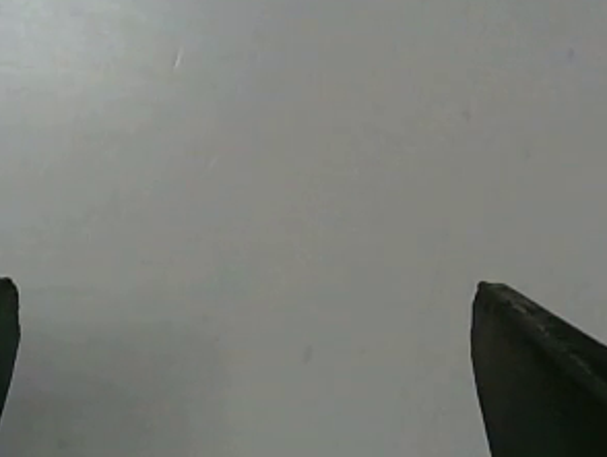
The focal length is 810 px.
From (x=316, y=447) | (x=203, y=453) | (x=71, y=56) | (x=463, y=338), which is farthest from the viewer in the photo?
(x=463, y=338)

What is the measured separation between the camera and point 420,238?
33.7cm

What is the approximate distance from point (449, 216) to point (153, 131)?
13.6 centimetres

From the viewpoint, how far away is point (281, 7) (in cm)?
29.3

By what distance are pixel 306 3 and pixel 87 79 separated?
0.09 m

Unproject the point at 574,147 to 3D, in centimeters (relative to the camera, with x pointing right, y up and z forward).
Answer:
(12.6, 3.8, 38.1)

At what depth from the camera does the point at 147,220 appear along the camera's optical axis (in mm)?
273

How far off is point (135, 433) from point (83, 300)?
51mm

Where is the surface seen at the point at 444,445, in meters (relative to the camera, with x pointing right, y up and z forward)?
(0.061, -0.094, 0.355)

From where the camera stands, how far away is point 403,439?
34.3cm

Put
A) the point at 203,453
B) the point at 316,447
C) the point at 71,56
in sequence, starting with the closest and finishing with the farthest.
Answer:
1. the point at 71,56
2. the point at 203,453
3. the point at 316,447

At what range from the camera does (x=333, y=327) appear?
0.32 metres

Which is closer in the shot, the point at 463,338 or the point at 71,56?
the point at 71,56

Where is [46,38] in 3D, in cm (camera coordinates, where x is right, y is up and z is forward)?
(-8.1, 6.0, 25.0)

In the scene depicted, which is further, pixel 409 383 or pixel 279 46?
pixel 409 383

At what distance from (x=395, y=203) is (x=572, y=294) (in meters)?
0.12

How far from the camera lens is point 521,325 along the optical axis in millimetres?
121

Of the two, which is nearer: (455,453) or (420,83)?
(420,83)

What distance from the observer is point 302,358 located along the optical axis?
31.2 cm

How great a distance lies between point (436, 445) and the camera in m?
0.35

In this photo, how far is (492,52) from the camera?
348 millimetres

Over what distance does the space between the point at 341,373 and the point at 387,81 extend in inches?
4.57

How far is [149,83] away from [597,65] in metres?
0.22
